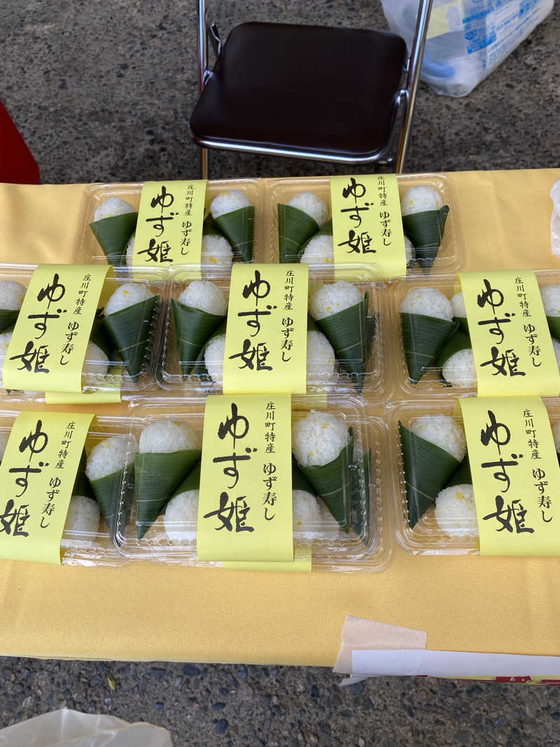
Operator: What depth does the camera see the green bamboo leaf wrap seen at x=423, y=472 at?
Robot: 65.4 centimetres
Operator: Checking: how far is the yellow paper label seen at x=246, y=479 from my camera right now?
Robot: 63.4 centimetres
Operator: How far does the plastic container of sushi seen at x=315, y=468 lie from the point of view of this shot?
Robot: 65.7 centimetres
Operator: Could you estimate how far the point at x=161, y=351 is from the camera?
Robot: 75.1 centimetres
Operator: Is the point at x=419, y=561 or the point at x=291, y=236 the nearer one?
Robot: the point at x=419, y=561
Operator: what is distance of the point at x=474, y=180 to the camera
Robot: 84.7 centimetres
